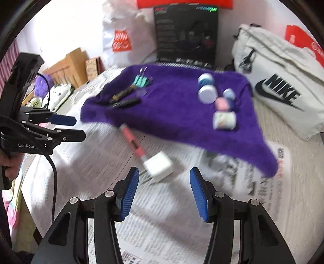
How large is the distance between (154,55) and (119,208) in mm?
487

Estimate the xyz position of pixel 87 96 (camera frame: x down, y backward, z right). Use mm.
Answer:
(-130, -321, -241)

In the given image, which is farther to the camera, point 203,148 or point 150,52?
point 150,52

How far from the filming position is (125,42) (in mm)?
308

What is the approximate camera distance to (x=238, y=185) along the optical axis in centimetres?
14.4

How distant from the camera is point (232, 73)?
261 mm

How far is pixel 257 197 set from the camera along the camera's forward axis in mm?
127

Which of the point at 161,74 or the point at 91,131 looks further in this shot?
the point at 161,74

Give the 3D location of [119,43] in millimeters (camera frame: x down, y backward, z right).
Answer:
(-318, -314, -151)

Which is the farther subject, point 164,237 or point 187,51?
point 187,51

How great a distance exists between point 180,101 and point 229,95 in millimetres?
109

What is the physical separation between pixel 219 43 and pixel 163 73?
0.26 metres

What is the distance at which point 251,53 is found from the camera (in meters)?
0.20

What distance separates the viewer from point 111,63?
1.353ft

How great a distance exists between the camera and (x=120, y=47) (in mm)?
326

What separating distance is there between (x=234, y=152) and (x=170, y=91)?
0.19 metres

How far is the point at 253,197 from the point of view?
128 millimetres
